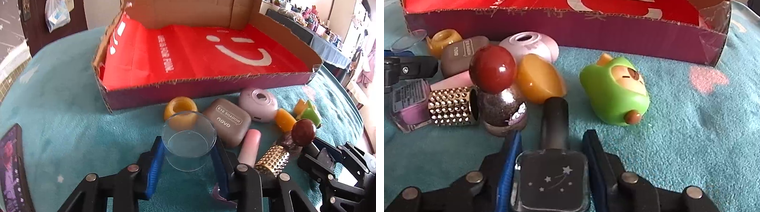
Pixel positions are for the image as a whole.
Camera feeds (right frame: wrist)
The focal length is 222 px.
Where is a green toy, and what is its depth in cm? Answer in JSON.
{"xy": [617, 91], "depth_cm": 12.0}
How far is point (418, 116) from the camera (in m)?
0.13
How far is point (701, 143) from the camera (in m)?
0.12
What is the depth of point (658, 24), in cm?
16.2
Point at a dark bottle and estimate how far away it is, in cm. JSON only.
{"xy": [552, 185], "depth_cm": 8.6}
